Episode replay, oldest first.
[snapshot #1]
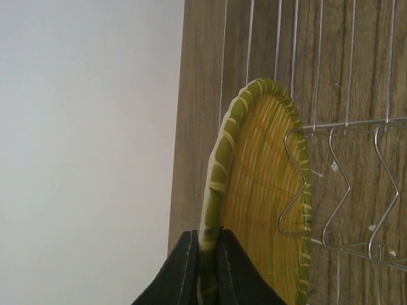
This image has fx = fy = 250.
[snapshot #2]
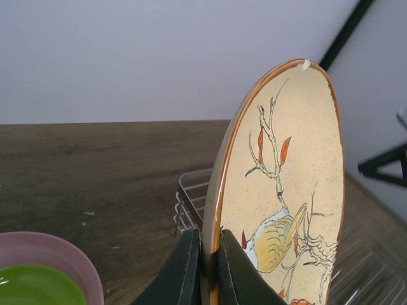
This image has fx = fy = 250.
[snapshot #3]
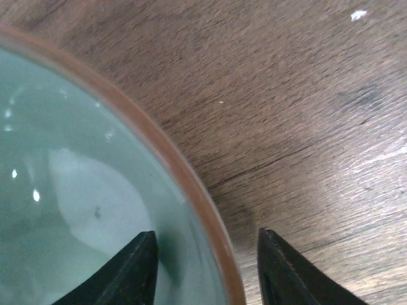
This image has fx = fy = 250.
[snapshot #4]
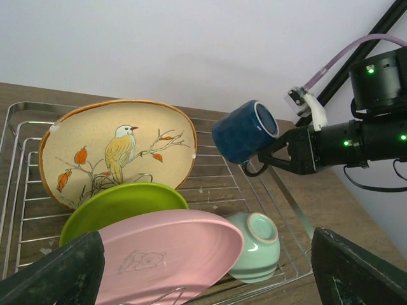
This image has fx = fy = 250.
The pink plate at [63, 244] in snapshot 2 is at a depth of 31.0cm.
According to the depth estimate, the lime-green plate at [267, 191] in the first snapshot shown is 15.2cm from the camera.
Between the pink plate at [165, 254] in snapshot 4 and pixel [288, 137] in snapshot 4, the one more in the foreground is the pink plate at [165, 254] in snapshot 4.
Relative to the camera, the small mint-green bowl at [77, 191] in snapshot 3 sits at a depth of 11.4cm.
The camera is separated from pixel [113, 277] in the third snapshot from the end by 32.5cm.
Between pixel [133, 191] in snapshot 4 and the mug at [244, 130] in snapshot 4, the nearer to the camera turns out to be pixel [133, 191] in snapshot 4.
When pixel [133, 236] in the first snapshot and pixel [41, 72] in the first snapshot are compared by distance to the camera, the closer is pixel [41, 72] in the first snapshot.
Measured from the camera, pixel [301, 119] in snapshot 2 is 16.1cm away.
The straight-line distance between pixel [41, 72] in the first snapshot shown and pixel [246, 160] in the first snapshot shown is 38.3cm.
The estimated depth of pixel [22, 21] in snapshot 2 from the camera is 37.1cm.
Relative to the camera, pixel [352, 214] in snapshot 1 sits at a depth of 23.2cm.
